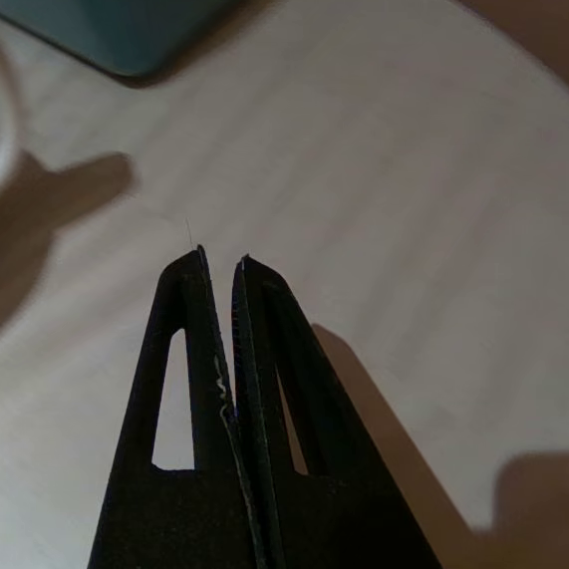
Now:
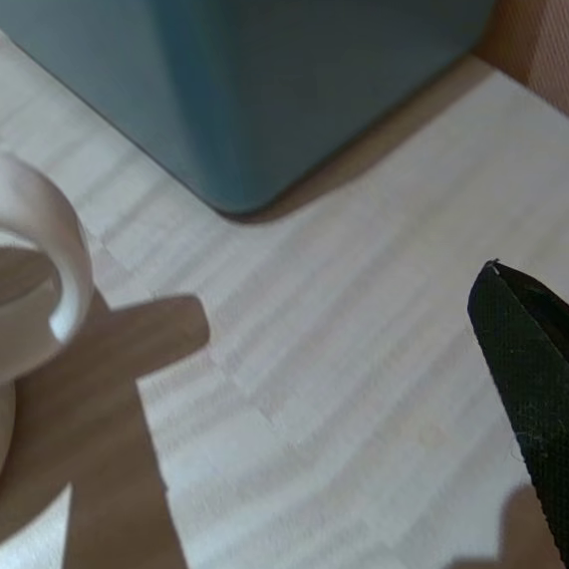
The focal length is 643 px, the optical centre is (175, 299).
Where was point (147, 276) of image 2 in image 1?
[67, 140]
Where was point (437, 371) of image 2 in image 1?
[306, 169]
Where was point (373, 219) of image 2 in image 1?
[249, 69]
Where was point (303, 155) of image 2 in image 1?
[183, 20]
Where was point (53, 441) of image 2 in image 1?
out of view
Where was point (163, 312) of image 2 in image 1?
[82, 164]
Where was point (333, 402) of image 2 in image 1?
[225, 204]
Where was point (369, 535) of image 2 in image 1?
hidden
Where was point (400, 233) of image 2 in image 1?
[271, 76]
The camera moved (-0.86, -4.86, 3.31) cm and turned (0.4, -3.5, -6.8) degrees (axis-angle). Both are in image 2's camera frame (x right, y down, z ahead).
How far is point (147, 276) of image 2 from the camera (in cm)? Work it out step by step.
In image 1: (67, 140)
Lens distortion: small
With the camera's turn undone = (67, 140) rotated by (-0.4, 3.5, 6.8) degrees = (126, 137)
Parallax in y = 137 − 276 = -139 px
Pixels from centre = 137 − 299 = -162 px
Depth = (focal length × move down − pixels from centre × move ahead) ÷ parallax = (643 × (-4.86) − (-162) × 3.31) ÷ (-139) = (-3124.98 − (-536.22)) ÷ (-139) = -2588.76 ÷ (-139) = 18.6 cm
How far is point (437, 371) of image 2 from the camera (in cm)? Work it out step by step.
In image 1: (306, 169)
Lens distortion: small
With the camera's turn undone = (306, 169) rotated by (-0.4, 3.5, 6.8) degrees = (362, 191)
Parallax in y = 191 − 371 = -180 px
Pixels from centre = 191 − 299 = -108 px
Depth = (focal length × move down − pixels from centre × move ahead) ÷ parallax = (643 × (-4.86) − (-108) × 3.31) ÷ (-180) = (-3124.98 − (-357.48)) ÷ (-180) = -2767.5 ÷ (-180) = 15.4 cm
